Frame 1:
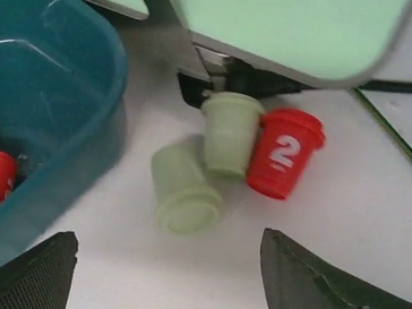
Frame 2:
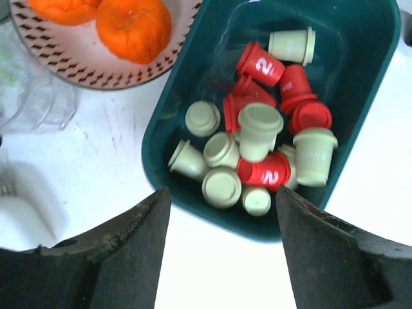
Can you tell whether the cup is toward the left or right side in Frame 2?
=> Right.
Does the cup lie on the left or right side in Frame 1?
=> Right.
